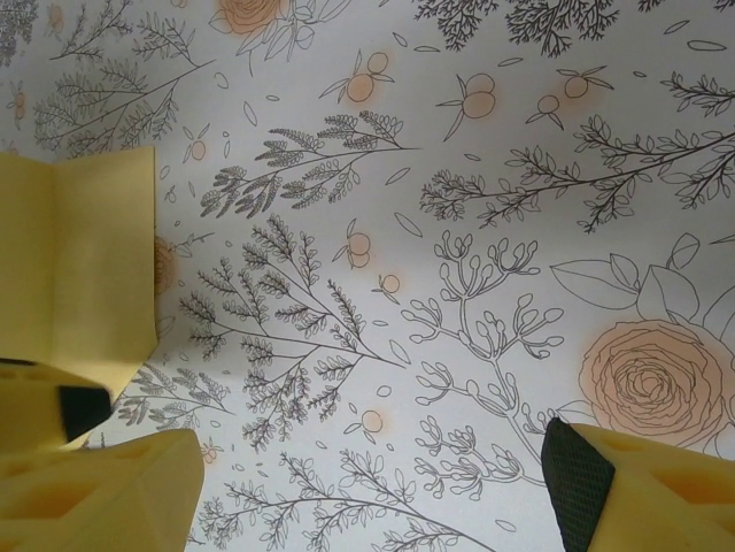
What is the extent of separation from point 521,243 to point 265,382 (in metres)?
0.125

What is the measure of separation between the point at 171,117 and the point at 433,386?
180 millimetres

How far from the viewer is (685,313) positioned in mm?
128

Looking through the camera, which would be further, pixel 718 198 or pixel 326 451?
pixel 326 451

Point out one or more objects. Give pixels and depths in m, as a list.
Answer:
- paper (98,259): 0.253 m

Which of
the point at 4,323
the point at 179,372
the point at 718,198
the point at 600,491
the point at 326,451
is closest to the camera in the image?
the point at 600,491

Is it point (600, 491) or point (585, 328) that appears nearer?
point (600, 491)

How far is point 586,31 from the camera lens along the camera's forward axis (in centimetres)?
13.6

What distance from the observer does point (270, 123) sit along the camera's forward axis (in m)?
0.194

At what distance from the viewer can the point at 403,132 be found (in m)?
0.165

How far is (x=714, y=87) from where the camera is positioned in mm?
123

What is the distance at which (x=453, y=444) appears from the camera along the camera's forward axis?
16.1cm

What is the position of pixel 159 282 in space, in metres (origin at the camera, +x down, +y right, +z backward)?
(0.003, -0.110, -0.231)

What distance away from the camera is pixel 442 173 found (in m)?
0.159

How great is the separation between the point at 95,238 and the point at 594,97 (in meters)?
0.257

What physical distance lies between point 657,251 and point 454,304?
6.4cm

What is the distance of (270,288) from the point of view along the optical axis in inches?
7.76

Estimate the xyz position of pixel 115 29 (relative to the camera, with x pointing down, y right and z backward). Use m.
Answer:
(-0.133, -0.138, -0.240)
